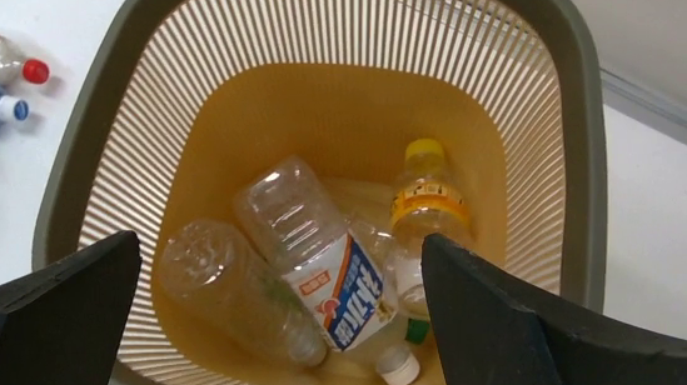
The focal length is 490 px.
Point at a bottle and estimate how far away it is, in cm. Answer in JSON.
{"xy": [284, 211], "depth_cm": 34.5}
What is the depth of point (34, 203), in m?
0.57
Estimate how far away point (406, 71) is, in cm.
34.7
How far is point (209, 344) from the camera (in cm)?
33.4
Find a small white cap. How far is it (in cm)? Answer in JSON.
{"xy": [399, 365], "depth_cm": 38.0}
